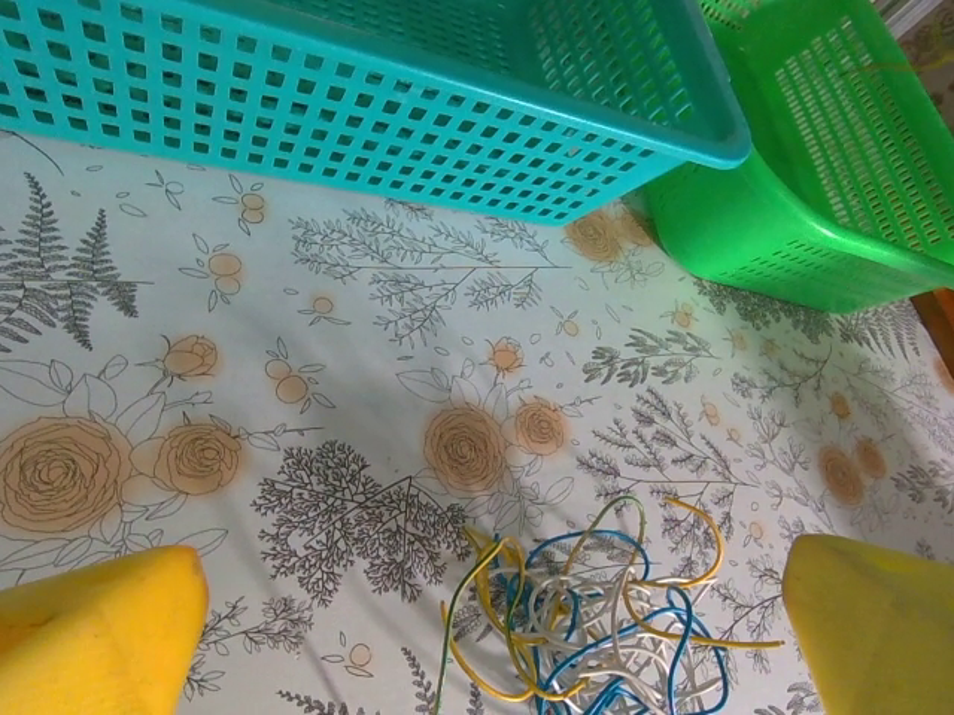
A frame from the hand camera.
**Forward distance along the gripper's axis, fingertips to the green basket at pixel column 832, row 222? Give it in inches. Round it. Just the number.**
9

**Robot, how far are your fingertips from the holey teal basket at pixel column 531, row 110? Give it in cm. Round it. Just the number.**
17

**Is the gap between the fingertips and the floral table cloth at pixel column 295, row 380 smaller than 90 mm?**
no

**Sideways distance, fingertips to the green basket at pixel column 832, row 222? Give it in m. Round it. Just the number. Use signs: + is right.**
+0.17

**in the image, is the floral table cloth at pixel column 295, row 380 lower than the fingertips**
no

